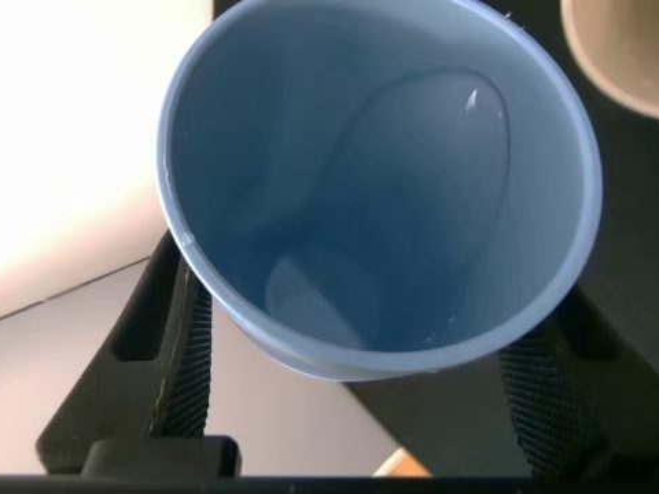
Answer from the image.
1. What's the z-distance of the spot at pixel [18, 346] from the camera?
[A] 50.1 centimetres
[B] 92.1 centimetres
A
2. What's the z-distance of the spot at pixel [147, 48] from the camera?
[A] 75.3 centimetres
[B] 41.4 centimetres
B
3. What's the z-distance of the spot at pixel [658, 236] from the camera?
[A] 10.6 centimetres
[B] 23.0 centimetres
B
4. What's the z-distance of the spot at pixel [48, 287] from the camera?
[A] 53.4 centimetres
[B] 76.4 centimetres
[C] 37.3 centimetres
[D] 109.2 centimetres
A
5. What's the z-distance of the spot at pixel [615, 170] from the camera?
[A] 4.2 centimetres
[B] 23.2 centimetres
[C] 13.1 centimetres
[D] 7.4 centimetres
B
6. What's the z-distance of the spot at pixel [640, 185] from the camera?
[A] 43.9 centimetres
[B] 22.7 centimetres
B
